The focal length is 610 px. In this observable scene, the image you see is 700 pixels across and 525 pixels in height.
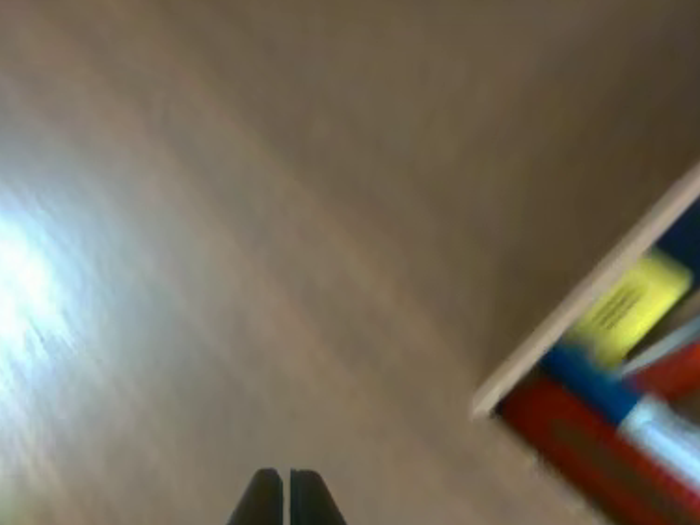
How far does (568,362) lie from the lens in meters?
0.253

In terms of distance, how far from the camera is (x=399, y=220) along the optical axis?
12.60 inches

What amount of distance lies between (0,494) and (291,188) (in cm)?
25.5

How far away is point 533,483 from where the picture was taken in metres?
0.288

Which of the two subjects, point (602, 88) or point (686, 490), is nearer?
point (686, 490)

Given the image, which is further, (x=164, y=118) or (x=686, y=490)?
(x=164, y=118)

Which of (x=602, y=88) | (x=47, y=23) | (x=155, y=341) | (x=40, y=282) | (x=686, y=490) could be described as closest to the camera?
(x=686, y=490)

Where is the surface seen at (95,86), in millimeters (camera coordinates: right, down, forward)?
(-163, -113, 373)

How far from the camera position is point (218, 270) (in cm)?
33.6

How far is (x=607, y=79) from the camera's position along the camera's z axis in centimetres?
31.1

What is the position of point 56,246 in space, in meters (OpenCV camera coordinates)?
(-0.184, -0.010, 0.361)

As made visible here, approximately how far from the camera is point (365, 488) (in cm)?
30.2

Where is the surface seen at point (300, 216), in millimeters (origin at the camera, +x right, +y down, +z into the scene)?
(-28, -25, 331)

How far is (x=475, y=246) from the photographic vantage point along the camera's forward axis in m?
0.310

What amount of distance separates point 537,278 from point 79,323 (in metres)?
0.259

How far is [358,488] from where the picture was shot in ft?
0.993

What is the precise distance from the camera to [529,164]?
0.312m

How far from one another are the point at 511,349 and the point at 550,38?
0.159 m

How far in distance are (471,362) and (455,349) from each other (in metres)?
0.010

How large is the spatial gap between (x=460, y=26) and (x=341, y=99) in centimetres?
7.3

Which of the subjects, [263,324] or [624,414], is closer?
[624,414]

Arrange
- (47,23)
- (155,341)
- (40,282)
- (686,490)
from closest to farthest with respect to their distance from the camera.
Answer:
1. (686,490)
2. (155,341)
3. (40,282)
4. (47,23)

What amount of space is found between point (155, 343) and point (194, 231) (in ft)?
0.224
